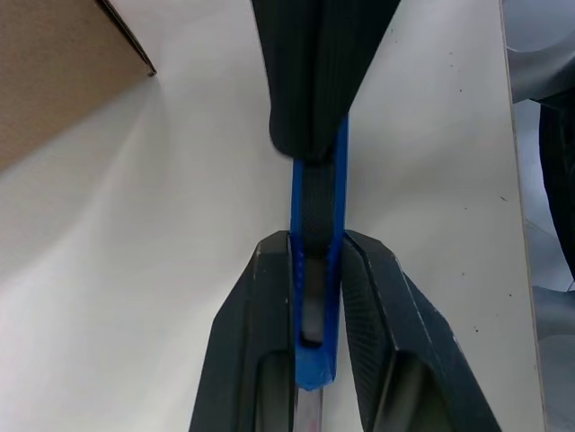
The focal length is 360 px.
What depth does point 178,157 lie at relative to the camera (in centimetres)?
12.8

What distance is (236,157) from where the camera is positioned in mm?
125

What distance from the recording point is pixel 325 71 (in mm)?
65

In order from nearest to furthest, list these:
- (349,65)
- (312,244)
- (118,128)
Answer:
(349,65)
(312,244)
(118,128)

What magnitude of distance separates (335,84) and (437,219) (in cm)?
6.8

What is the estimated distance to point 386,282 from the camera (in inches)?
2.72

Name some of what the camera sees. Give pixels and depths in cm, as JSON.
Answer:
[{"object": "blue cutter", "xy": [317, 297], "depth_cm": 9.2}]

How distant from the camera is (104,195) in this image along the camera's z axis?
13.2 cm

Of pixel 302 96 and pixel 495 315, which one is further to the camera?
pixel 495 315

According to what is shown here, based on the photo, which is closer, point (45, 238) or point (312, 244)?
point (312, 244)

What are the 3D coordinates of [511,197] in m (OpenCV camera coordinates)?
(0.074, -0.007, 0.115)

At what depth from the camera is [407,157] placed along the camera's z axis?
0.119 metres

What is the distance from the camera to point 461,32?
123 millimetres

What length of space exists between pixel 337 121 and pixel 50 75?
8.3cm

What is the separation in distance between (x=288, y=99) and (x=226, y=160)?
0.196ft

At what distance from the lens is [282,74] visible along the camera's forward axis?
6.7 centimetres

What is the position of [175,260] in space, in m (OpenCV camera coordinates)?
(-0.040, 0.015, 0.125)
